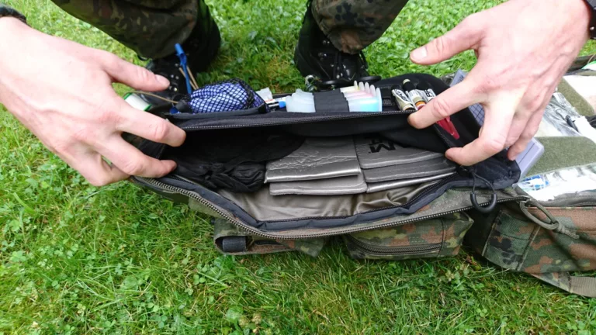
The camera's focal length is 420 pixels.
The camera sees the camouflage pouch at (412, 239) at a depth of 0.47 m.
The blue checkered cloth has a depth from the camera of 0.45 m.
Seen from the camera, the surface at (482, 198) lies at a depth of 0.42 m.
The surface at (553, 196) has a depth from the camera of 0.46 m.
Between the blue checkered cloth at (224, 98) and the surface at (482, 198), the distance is 0.28 m.
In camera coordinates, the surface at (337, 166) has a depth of 0.44 m.
